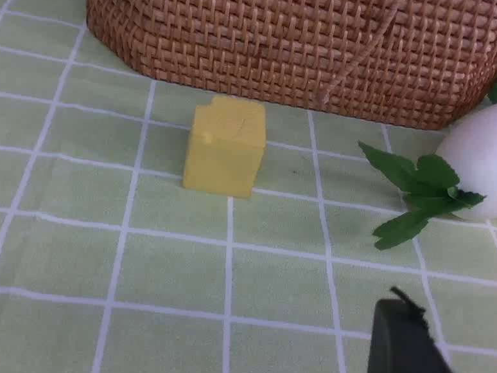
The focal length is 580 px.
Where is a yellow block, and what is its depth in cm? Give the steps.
Location: (226, 138)
Endpoints: (218, 194), (235, 97)
Size in the image = √((235 - 218)² + (194 - 97)²) = 98 px
Actual size ≈ 4.7 cm
Distance from the camera = focal length × actual size / size in the image = 580 × 4.7 / 98 = 27.8 cm
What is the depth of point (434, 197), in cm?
28.7
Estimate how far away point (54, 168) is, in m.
0.274
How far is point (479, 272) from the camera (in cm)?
30.4
